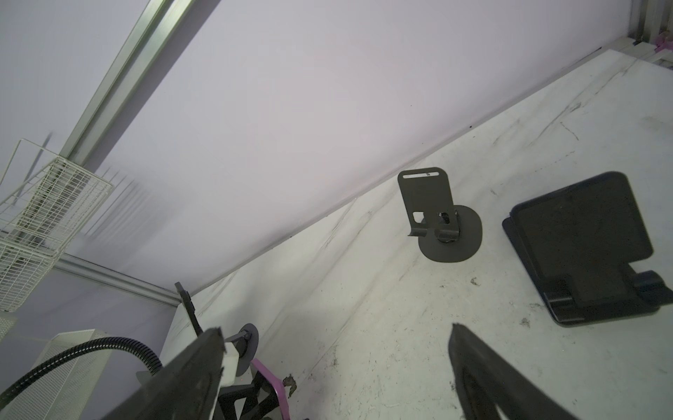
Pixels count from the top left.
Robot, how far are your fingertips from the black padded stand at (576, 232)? approximately 20.5 centimetres
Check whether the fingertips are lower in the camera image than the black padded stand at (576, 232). yes
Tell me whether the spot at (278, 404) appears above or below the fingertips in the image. below
